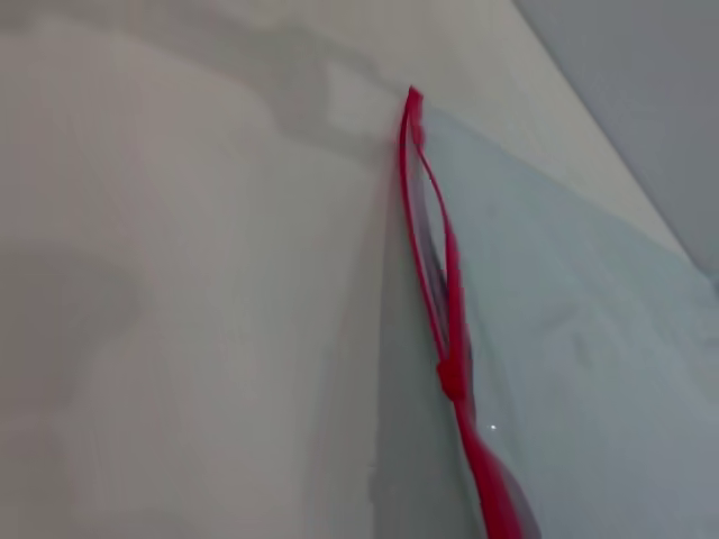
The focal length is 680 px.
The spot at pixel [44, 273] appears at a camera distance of 227 millimetres.
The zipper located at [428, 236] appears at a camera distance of 328 millimetres.
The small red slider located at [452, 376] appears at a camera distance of 280 millimetres.
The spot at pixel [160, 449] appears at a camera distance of 211 millimetres.
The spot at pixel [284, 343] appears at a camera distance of 255 millimetres.
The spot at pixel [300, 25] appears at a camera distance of 382 millimetres.
